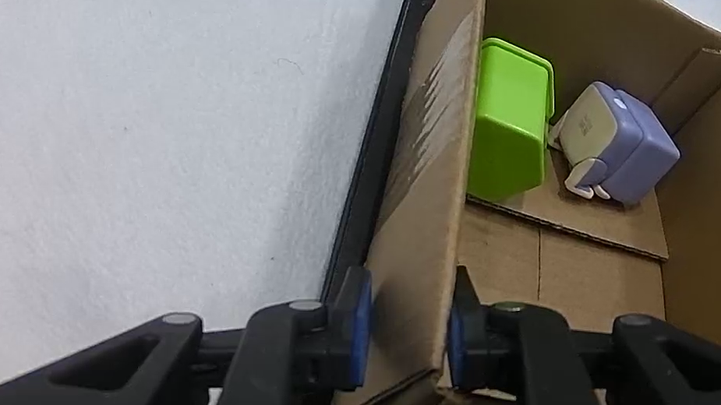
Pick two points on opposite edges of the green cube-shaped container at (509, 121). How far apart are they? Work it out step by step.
True span ≈ 6.5 cm
Edges: (505, 200), (519, 47)
Span in pixels = sqrt((519 - 505)^2 + (200 - 47)^2) = 154 px
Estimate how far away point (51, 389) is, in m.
0.064
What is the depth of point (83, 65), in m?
0.239
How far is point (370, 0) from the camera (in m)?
0.323
